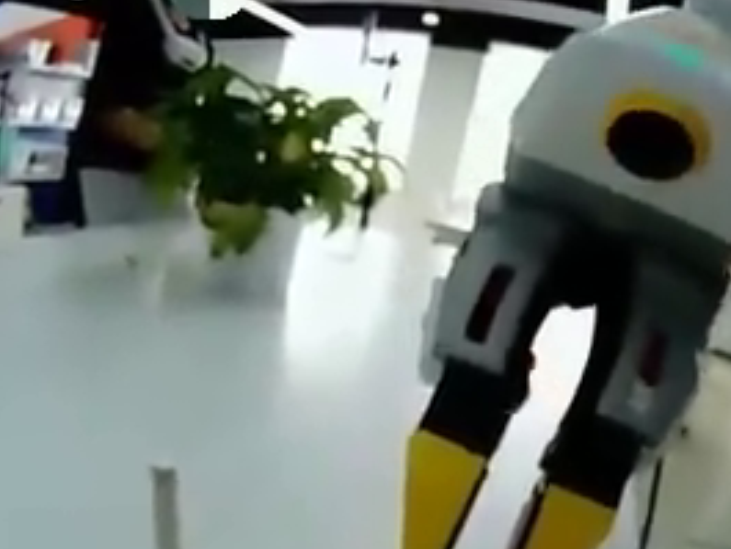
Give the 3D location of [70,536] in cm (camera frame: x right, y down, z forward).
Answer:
(-15.9, 12.3, 25.4)

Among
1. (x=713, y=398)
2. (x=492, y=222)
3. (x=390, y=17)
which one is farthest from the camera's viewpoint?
(x=390, y=17)

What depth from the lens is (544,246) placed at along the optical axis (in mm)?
168

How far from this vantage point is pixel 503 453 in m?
0.427

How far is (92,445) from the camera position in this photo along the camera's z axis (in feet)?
1.156

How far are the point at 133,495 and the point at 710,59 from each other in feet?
1.104

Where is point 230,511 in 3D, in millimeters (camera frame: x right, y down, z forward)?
(-80, 129, 304)

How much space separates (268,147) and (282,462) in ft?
1.658

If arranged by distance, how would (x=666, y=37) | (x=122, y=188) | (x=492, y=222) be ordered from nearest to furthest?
(x=666, y=37), (x=492, y=222), (x=122, y=188)

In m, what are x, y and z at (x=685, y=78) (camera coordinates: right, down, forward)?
(0.072, -0.051, 0.119)

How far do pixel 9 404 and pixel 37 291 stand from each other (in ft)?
1.283

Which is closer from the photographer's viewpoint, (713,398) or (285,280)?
(285,280)

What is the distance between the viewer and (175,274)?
2.578ft

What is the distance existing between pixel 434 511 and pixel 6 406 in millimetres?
389

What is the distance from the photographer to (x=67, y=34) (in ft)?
14.665

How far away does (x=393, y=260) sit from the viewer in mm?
1443

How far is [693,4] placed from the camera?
0.140 metres

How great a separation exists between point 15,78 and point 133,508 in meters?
3.907

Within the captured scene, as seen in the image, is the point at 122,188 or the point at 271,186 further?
the point at 122,188

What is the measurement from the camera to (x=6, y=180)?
3.296m

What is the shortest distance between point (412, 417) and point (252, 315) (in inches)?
12.67

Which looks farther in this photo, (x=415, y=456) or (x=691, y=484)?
(x=691, y=484)

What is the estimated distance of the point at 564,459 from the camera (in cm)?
13.8
